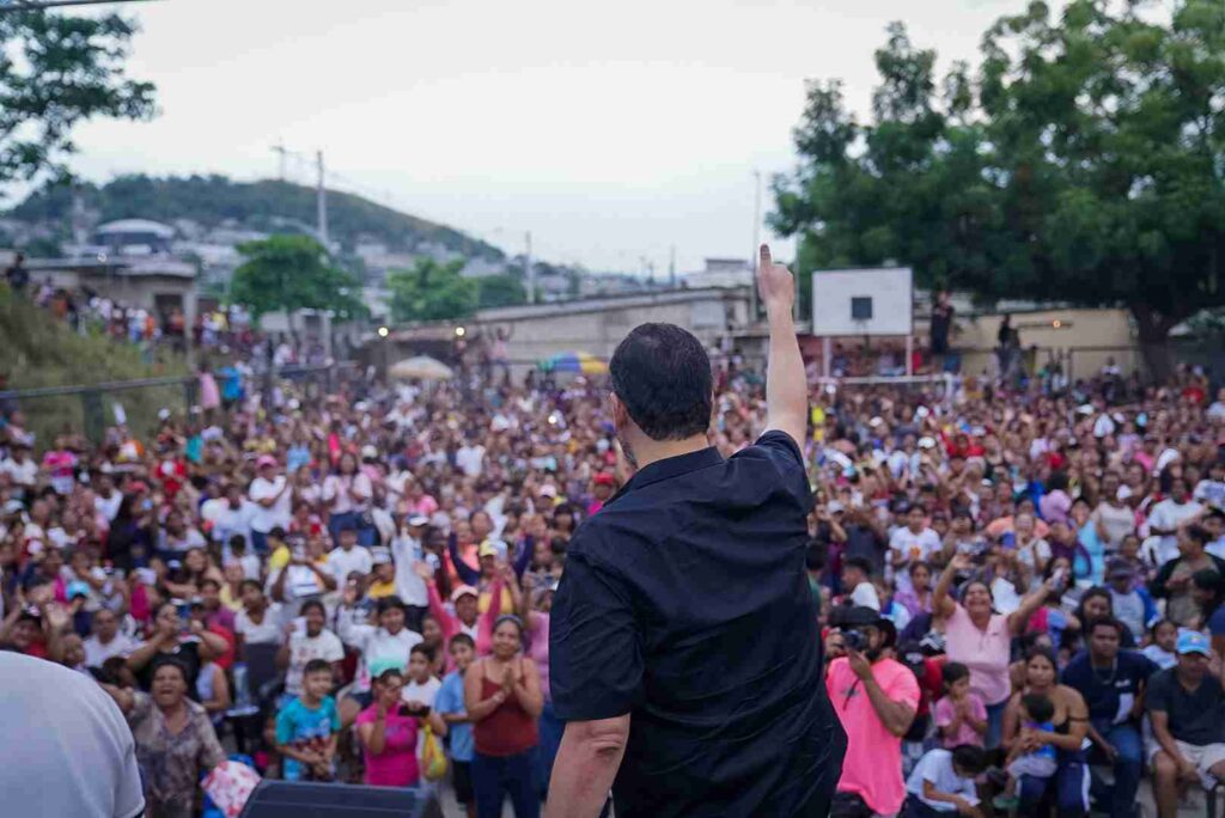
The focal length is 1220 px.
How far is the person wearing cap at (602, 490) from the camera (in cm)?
985.2
